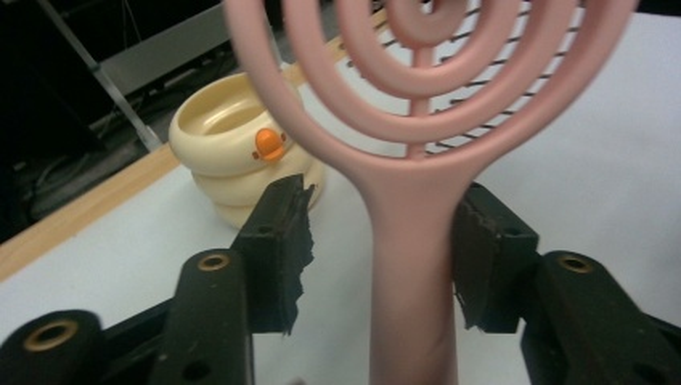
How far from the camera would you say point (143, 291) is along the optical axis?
27.9 centimetres

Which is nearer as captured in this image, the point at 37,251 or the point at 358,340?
the point at 358,340

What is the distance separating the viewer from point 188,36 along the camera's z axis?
1.53 metres

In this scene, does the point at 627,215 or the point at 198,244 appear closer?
the point at 627,215

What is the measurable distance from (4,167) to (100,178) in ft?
1.60

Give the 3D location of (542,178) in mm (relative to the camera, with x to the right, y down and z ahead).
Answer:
(158, -11, 272)

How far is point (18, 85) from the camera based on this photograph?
4.131ft

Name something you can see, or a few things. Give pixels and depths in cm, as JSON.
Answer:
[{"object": "orange duck beak", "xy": [270, 145], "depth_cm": 23.0}]

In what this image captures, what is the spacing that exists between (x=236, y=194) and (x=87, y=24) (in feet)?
5.53

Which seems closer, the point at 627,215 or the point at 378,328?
the point at 378,328

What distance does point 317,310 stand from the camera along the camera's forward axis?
237 millimetres

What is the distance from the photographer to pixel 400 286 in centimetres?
9.4

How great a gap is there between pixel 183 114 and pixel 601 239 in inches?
12.09

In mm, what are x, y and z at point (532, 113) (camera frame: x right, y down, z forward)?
(45, -19, 82)

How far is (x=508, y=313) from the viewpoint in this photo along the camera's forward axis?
7.9 centimetres

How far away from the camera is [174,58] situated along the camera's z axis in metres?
1.55

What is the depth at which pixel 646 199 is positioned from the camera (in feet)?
0.79

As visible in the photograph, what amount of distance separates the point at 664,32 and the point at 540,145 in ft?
0.72
